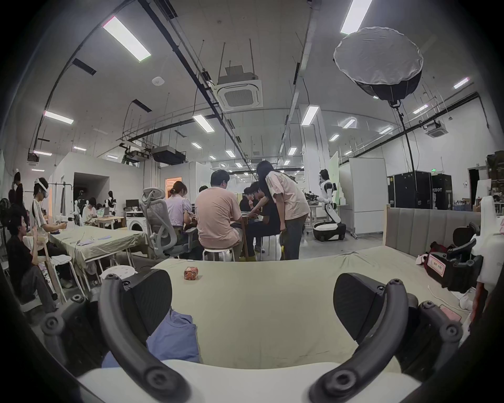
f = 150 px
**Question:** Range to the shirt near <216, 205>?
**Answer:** 1.45 m

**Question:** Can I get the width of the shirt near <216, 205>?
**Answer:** 0.47 m

